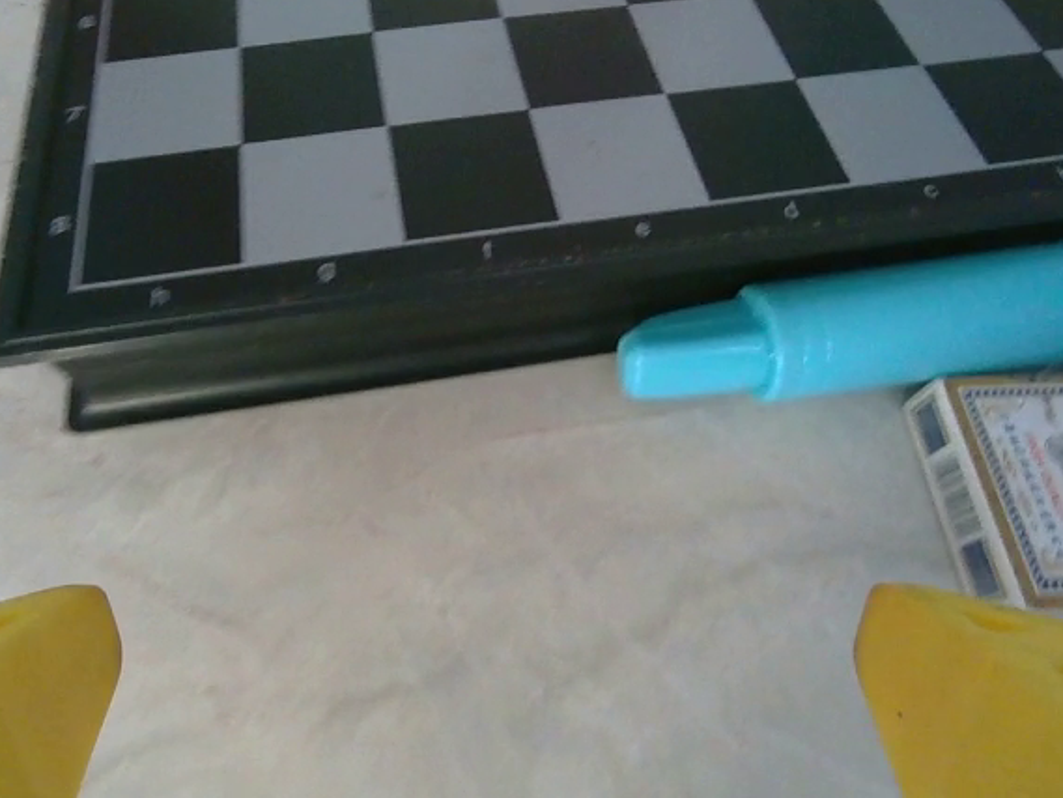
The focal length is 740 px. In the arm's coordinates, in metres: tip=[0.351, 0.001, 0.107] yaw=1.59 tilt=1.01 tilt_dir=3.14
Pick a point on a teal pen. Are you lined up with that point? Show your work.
Teal pen: pixel (1004, 311)
Going straight down, the gripper lands at: (472, 708)
Offset right in the picture ≈ 0.136 m
Offset up in the picture ≈ 0.086 m
Picture right, in the arm's axes = (cos(yaw), sin(yaw)) = (cos(1.59), sin(1.59)) = (-0.019, 1.000)
Picture up, in the arm's axes = (-sin(yaw), cos(yaw)) = (-1.000, -0.019)
Move = offset right × picture right + offset up × picture up = 0.136 × (-0.019, 1.000) + 0.086 × (-1.000, -0.019) = (-0.089, 0.134) m
New position = tip + move = (0.351, 0.001) + (-0.089, 0.134) = (0.262, 0.135) m
Length of the move = √((-0.089)² + 0.134²) = 0.161 m
Lined up (within 0.02 m)? 0.161 ≥ 0.02, so no
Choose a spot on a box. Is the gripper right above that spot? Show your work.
Box: pixel (1000, 441)
Going straight down, the gripper lands at: (472, 708)
Offset right in the picture ≈ 0.131 m
Offset up in the picture ≈ 0.056 m
Picture right, in the arm's axes = (cos(yaw), sin(yaw)) = (cos(1.59), sin(1.59)) = (-0.019, 1.000)
Picture up, in the arm's axes = (-sin(yaw), cos(yaw)) = (-1.000, -0.019)
Move = offset right × picture right + offset up × picture up = 0.131 × (-0.019, 1.000) + 0.056 × (-1.000, -0.019) = (-0.058, 0.130) m
New position = tip + move = (0.351, 0.001) + (-0.058, 0.130) = (0.293, 0.131) m
Length of the move = √((-0.058)² + 0.130²) = 0.142 m
Lined up (within 0.02 m)? 0.142 ≥ 0.02, so no
